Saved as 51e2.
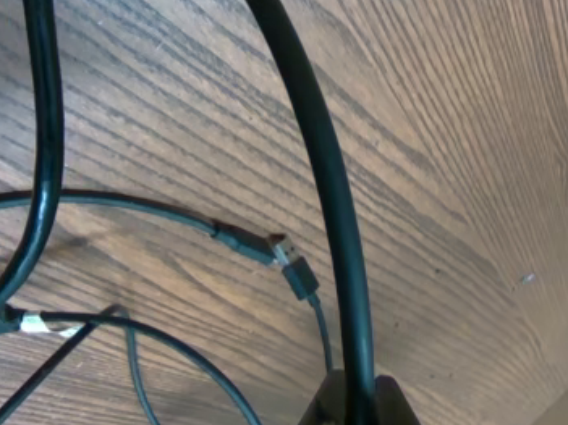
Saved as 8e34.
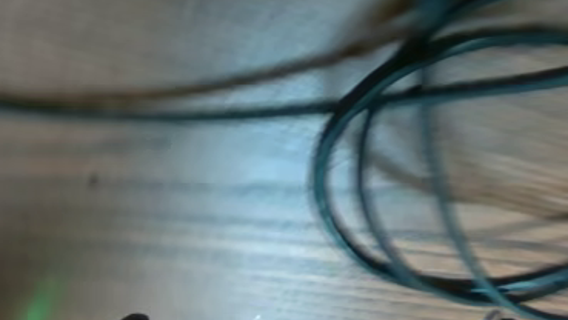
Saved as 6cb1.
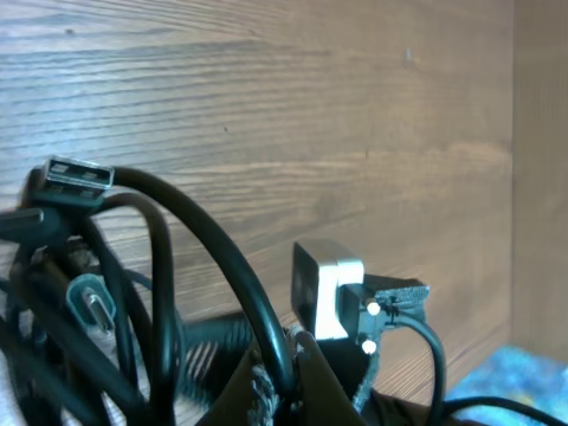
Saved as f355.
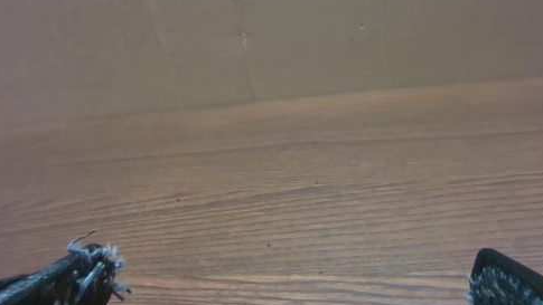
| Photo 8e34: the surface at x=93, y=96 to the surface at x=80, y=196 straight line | 46 mm |
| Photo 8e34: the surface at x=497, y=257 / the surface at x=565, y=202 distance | 31 mm |
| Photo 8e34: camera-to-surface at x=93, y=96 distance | 148 mm |
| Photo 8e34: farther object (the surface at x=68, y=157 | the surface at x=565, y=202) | the surface at x=68, y=157 |
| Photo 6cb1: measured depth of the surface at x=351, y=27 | 456 mm |
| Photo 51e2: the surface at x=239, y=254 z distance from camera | 257 mm |
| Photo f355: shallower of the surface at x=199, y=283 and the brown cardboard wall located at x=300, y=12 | the surface at x=199, y=283 |
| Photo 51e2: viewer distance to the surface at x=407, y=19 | 217 mm |
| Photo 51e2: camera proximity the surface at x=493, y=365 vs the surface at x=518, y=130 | the surface at x=518, y=130 |
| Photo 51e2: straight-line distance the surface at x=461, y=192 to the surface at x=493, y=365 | 310 mm |
